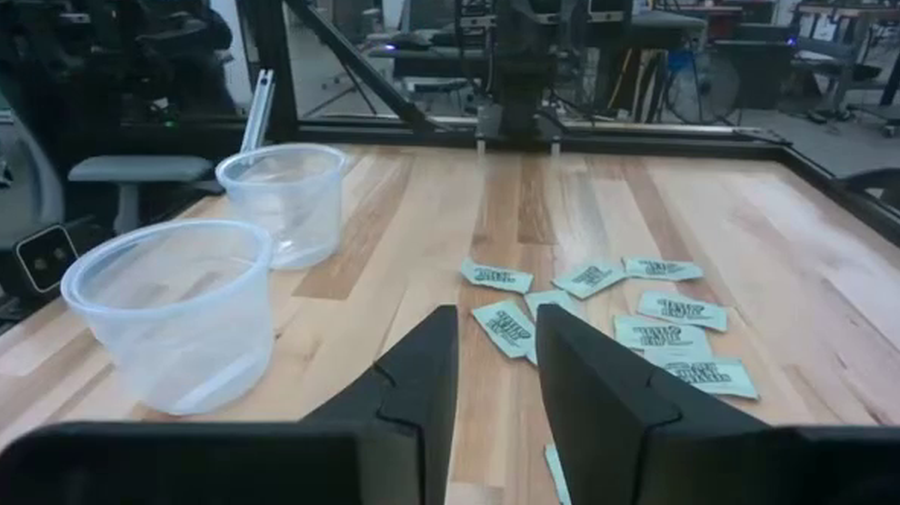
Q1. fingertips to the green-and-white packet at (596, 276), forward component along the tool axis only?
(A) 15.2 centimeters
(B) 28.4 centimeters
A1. (B)

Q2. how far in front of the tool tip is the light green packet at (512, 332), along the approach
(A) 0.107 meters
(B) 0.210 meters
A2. (B)

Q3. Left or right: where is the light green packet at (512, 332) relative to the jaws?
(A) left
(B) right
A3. (B)

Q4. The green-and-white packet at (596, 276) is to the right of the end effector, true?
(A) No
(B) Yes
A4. (B)

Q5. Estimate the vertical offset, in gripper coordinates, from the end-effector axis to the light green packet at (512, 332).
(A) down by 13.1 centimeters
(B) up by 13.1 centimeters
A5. (A)

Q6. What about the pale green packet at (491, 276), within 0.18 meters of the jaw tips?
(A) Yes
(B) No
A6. (B)

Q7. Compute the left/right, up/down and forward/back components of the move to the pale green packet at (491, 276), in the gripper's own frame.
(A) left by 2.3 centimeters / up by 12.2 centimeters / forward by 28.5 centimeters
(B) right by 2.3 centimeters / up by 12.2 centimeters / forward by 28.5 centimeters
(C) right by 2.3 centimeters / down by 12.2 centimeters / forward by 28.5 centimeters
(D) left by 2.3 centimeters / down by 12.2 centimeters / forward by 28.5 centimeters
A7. (C)

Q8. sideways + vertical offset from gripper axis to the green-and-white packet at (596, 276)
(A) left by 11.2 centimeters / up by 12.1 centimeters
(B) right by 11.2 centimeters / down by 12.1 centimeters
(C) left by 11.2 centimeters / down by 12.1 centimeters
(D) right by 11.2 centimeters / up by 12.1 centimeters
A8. (B)

